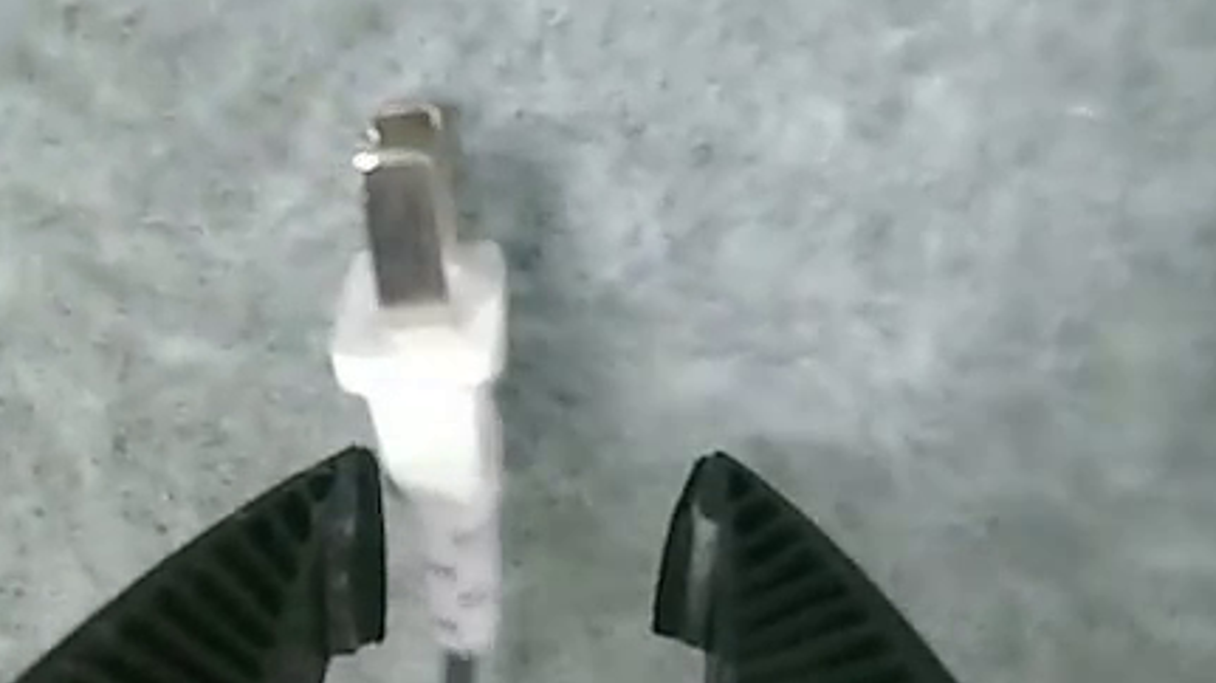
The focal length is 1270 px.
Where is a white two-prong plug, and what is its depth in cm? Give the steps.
Location: (421, 303)
Edges: (339, 378), (491, 382)
Size in pixels = √((491 − 339)² + (382 − 378)²) = 152 px
Physical size ≈ 1.4 cm
Depth = focal length × physical size ÷ size in pixels = 1270 × 1.4 ÷ 152 = 11.7 cm
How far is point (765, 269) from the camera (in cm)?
11.8
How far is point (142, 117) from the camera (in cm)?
11.9
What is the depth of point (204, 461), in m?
0.136
